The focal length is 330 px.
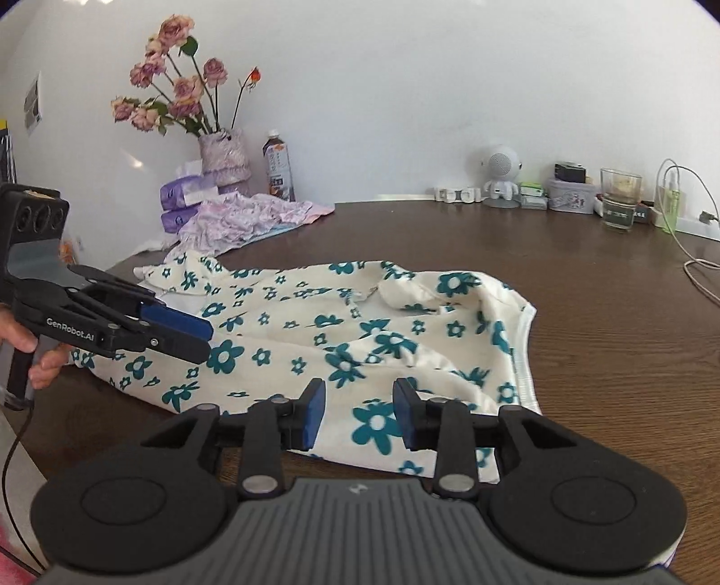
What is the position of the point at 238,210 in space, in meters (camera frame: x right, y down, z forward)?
(-0.252, -0.193, 0.647)

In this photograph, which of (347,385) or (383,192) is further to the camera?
(383,192)

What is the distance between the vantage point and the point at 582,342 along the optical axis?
236 mm

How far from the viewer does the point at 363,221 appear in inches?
24.37

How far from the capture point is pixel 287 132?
2.535ft

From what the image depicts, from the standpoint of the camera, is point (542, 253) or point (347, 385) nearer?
point (347, 385)

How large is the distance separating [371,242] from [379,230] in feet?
0.210

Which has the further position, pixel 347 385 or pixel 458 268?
pixel 458 268

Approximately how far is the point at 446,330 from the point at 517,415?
183 mm

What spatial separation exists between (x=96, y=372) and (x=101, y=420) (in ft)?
0.212

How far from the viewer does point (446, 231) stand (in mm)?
519

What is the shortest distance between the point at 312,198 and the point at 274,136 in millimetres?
195

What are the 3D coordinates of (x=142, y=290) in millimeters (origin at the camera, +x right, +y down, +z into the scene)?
(-179, -11, 234)

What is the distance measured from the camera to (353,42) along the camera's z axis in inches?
24.13

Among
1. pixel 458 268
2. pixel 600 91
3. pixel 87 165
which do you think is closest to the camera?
pixel 458 268

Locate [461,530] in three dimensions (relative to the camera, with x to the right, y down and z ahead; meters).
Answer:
(0.016, 0.035, 0.041)

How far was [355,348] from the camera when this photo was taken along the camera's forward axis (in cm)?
22.4

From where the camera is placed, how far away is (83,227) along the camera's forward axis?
1281 millimetres

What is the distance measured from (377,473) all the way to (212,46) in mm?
1081

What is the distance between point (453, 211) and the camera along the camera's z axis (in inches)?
24.83

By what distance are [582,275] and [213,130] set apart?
0.867 meters

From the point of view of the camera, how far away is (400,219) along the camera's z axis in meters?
0.606

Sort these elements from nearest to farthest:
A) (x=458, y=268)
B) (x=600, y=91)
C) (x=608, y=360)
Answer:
1. (x=608, y=360)
2. (x=458, y=268)
3. (x=600, y=91)
